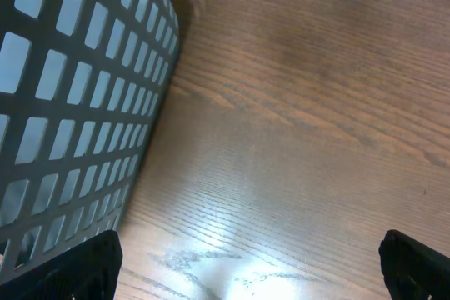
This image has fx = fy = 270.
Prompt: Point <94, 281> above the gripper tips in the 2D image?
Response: no

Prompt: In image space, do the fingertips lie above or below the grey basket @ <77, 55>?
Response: below

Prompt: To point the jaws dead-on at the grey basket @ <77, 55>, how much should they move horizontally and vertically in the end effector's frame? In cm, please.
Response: left: 10.0 centimeters / up: 5.3 centimeters

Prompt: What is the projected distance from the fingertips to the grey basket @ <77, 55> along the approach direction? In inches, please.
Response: approx. 3.8 inches

